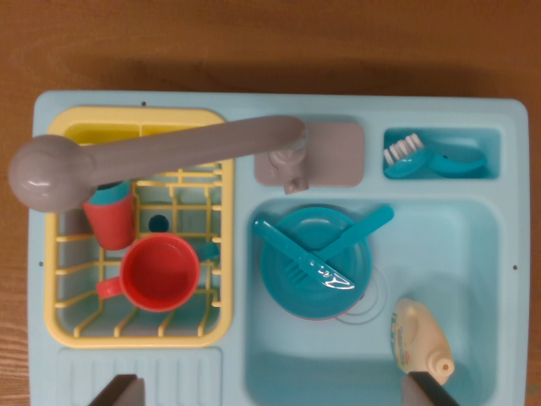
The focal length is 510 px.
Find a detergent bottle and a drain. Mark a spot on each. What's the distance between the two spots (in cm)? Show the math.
Detergent bottle: pixel (421, 348), depth ≈ 38.5 cm
Drain: pixel (373, 302), depth ≈ 46.8 cm
Offset in the image plane ≈ 2.7 cm
Depth offset = 46.8 − 38.5 = 8.3 cm
Total distance = √(offset in the image plane² + depth offset²) = √(2.7² + 8.3²) = 8.7 cm
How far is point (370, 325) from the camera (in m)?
0.468
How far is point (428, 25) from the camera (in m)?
0.506
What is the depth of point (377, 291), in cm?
46.8
